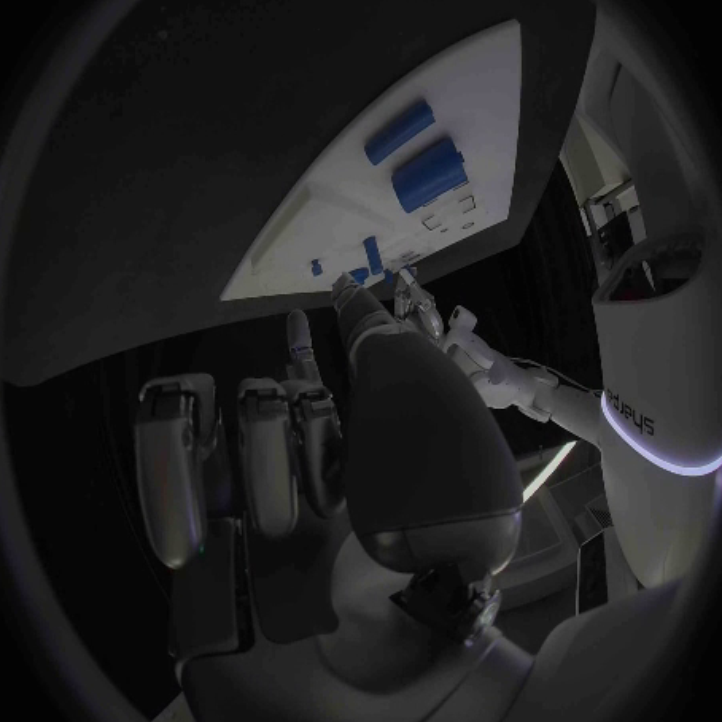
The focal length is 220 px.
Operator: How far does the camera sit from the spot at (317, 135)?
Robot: 0.112 m.
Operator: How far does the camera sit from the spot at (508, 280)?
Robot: 1.044 m.
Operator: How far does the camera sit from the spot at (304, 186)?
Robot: 0.143 m.
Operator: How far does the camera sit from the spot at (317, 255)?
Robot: 0.235 m.
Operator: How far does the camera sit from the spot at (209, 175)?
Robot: 0.102 m.
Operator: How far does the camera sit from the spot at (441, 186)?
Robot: 0.142 m.
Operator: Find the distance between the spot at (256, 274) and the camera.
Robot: 0.248 m.
